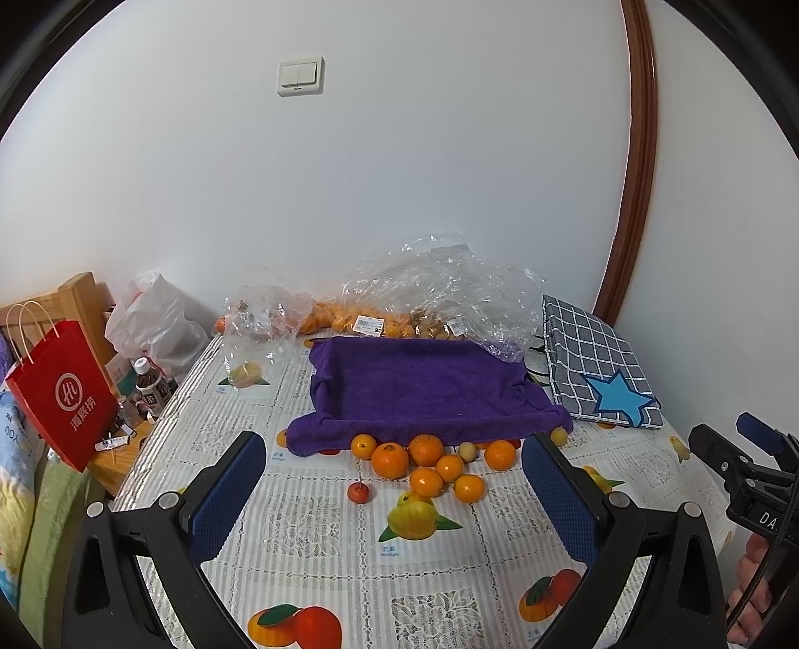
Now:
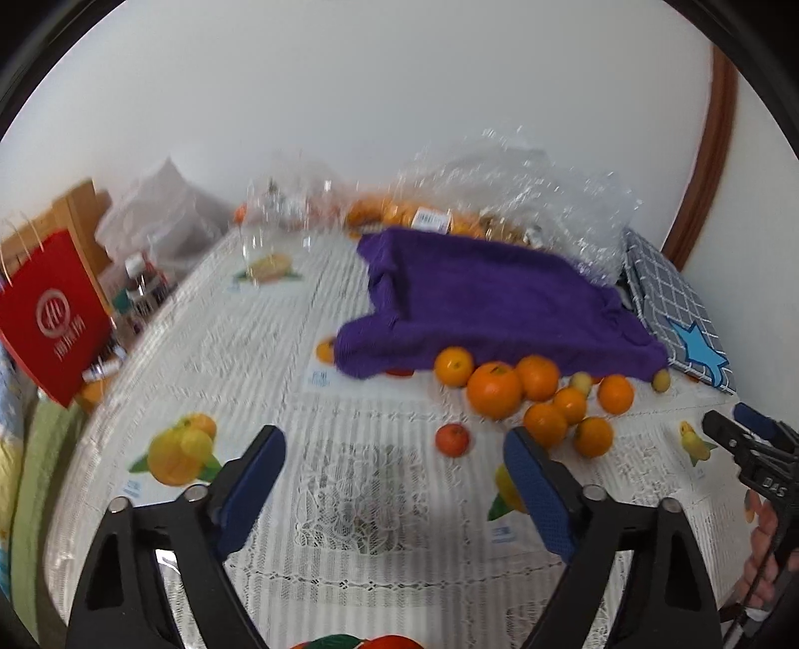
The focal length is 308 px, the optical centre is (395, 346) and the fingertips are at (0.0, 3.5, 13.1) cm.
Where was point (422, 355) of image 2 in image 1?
[344, 439]
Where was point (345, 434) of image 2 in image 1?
[293, 490]
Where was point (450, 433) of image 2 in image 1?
[354, 489]
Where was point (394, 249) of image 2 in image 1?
[332, 359]
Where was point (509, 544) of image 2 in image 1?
[393, 557]
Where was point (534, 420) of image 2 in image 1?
[416, 480]
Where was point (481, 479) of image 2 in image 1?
[376, 516]
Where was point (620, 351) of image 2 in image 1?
[514, 418]
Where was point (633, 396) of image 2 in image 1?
[516, 455]
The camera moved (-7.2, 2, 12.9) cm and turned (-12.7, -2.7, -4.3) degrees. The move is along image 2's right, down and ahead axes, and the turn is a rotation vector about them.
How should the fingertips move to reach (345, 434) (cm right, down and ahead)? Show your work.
In image 1: (293, 490)
Lens distortion: too large to triangulate
Estimated depth ≈ 20.1 cm
Right of the camera ≈ -3.4 cm
Down from the camera ≈ 6.0 cm
Offset = (right, down, depth) - fingertips = (-3.4, 6.0, 20.1) - (0.0, 3.5, 13.1) = (-3.4, 2.5, 7.0) cm
Would closing now pinch that exact spot? no
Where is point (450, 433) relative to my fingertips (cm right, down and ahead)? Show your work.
In image 1: (354, 489)
Lens distortion: too large to triangulate
Estimated depth ≈ 19.3 cm
Right of the camera ≈ 3.6 cm
Down from the camera ≈ 5.7 cm
Offset = (right, down, depth) - fingertips = (3.6, 5.7, 19.3) - (0.0, 3.5, 13.1) = (3.6, 2.2, 6.2) cm
Would closing now pinch that exact spot? no
